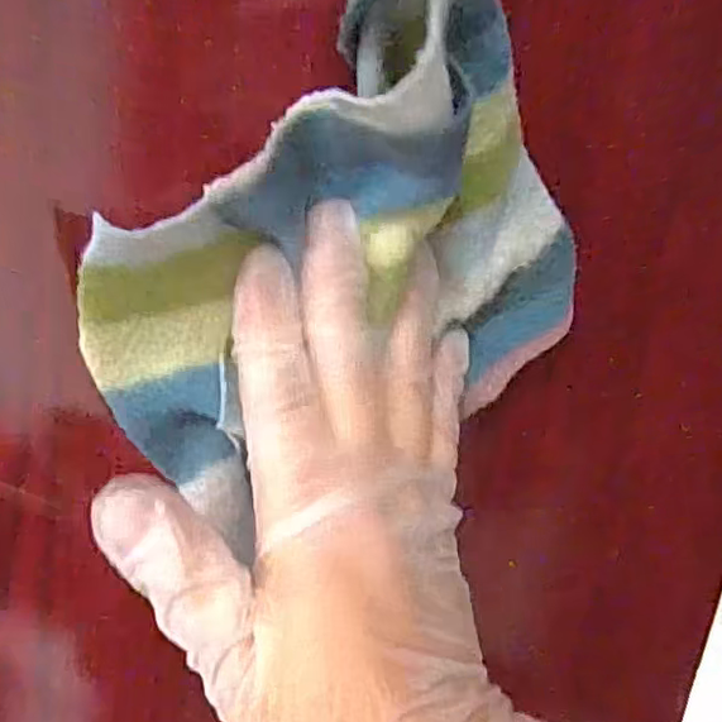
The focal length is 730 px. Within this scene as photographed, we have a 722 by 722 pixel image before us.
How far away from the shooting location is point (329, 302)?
20.5 cm

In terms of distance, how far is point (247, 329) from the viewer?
19.8cm

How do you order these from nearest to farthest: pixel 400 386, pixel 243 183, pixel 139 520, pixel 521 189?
pixel 139 520
pixel 243 183
pixel 400 386
pixel 521 189

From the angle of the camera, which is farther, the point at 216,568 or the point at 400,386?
the point at 400,386

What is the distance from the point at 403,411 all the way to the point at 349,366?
0.02 metres

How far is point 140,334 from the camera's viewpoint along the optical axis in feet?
0.64

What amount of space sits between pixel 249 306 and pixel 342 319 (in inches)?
1.02

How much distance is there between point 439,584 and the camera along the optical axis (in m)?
0.20

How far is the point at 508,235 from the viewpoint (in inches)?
9.58

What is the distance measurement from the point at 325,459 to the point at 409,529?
0.102ft

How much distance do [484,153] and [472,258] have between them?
0.03 m

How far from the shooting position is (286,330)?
0.20 metres

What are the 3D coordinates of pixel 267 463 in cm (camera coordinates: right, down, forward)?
(-2.5, 2.7, 19.0)

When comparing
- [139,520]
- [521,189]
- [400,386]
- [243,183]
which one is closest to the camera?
[139,520]

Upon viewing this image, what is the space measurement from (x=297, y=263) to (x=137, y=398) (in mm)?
58

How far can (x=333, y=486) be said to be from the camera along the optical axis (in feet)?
0.62

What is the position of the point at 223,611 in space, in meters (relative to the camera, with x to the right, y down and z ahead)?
(-0.033, 0.059, 0.171)

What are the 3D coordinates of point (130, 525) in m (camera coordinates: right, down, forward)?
(-0.054, 0.039, 0.170)

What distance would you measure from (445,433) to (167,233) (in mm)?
112

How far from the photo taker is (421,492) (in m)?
0.21

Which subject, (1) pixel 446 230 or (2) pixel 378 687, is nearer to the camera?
(2) pixel 378 687

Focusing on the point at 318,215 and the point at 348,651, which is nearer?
the point at 348,651

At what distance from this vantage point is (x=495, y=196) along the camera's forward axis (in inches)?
9.09
